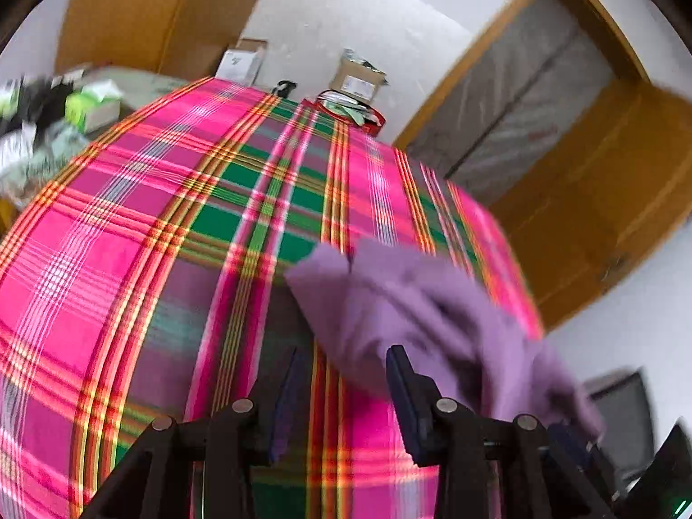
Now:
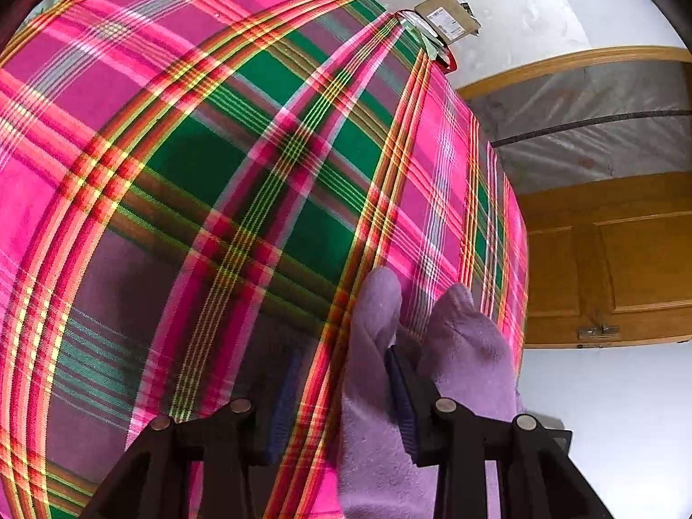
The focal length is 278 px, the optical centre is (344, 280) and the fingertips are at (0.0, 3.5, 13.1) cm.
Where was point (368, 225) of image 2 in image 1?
[328, 239]
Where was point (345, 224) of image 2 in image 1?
[312, 240]
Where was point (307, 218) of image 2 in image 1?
[286, 241]
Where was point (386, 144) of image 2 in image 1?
[326, 192]
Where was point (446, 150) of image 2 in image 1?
[378, 182]
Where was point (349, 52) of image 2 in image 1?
[282, 146]
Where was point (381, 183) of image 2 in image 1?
[330, 215]
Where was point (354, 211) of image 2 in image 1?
[316, 233]
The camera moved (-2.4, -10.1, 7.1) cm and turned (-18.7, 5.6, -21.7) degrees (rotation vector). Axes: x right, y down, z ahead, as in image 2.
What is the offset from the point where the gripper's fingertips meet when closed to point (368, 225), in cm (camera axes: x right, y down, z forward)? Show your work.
Match in image 1: (328, 239)
Lens distortion: small
Corrected for the turn = (328, 239) rotated by (18.7, -5.6, 21.7) degrees = (334, 130)
Parallax in y = 130 − 225 = -95 px
Pixels from centre = 130 − 280 = -150 px
Depth = (focal length × move down − pixels from centre × move ahead) / parallax = (278 × (-10.1) − (-150) × 7.1) / (-95) = (-2807.8 − (-1065)) / (-95) = -1742.8 / (-95) = 18.3 cm
Right of the camera = (x − centre x) × depth / focal length = (368 − 344) × 18.3 / 278 = 1.6 cm
Down from the camera = (y − centre y) × depth / focal length = (225 − 280) × 18.3 / 278 = -3.6 cm
From the fingertips = (right, down, depth) − fingertips = (1.6, -3.6, 18.3) − (0.0, 3.5, 13.1) = (1.6, -7.1, 5.2) cm
Between the fingers? no
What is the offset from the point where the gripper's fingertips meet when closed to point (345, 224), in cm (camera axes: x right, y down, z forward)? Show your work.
Match in image 1: (312, 240)
Lens distortion: small
Corrected for the turn = (312, 240) rotated by (18.7, -5.6, 21.7) degrees = (317, 124)
Parallax in y = 124 − 224 = -100 px
Pixels from centre = 124 − 280 = -156 px
Depth = (focal length × move down − pixels from centre × move ahead) / parallax = (278 × (-10.1) − (-156) × 7.1) / (-100) = (-2807.8 − (-1107.6)) / (-100) = -1700.2 / (-100) = 17.0 cm
Right of the camera = (x − centre x) × depth / focal length = (345 − 344) × 17.0 / 278 = 0.1 cm
Down from the camera = (y − centre y) × depth / focal length = (224 − 280) × 17.0 / 278 = -3.4 cm
From the fingertips = (right, down, depth) − fingertips = (0.1, -3.4, 17.0) − (0.0, 3.5, 13.1) = (0.1, -6.9, 3.9) cm
Between the fingers? no
